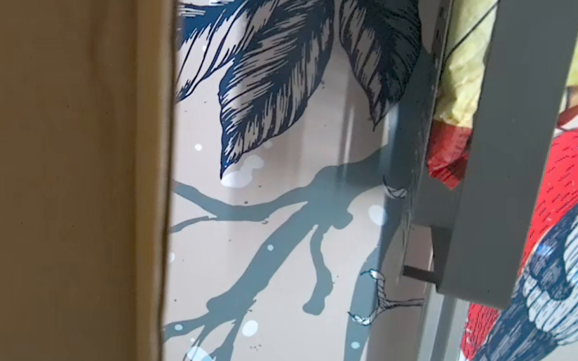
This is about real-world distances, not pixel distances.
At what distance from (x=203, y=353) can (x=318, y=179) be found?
0.221m

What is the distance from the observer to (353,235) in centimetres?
50.9

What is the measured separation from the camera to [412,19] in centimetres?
45.0

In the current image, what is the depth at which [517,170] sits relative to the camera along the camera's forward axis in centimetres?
31.4

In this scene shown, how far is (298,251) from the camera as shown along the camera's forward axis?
0.508m

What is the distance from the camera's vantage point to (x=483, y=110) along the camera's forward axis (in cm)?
30.4

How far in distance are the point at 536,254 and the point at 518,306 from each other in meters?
0.052

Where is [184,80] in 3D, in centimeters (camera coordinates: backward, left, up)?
(-43.5, 9.9, 8.8)

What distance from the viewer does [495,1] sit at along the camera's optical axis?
11.27 inches

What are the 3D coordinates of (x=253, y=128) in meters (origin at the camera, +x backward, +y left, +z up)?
(-0.463, 0.037, 0.047)

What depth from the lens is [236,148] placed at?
1.532 ft

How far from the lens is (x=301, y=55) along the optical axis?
0.447m

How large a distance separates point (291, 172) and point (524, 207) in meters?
0.205

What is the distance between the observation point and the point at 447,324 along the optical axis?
486mm

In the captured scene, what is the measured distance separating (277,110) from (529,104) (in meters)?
0.210

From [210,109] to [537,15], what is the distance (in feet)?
0.841

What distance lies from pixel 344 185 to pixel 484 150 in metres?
0.191

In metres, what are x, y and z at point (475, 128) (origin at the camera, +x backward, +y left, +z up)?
(-0.307, -0.097, 0.029)
